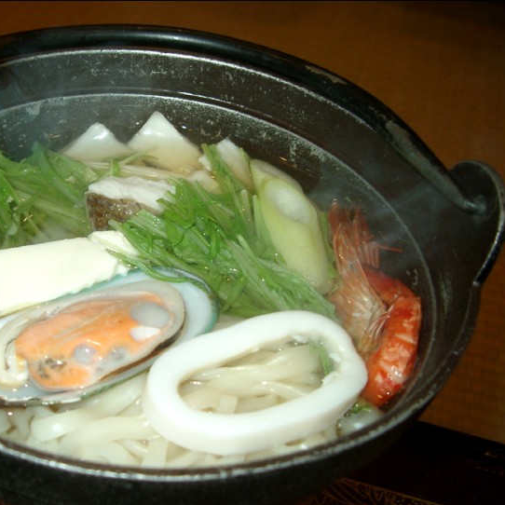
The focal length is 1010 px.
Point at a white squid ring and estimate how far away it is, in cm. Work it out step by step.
Position in the image: (263, 419)
Endpoints: (143, 410), (363, 361)
Span in the image = √((363 - 143)² + (410 - 361)²) = 225 px
Real span ≈ 6.5 cm
Depth = focal length · real span / span in the image = 1010 · 6.5 / 225 = 29.2 cm
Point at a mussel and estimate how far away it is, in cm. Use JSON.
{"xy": [67, 343], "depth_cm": 30.4}
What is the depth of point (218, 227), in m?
0.35
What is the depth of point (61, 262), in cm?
32.9
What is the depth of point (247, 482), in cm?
24.9
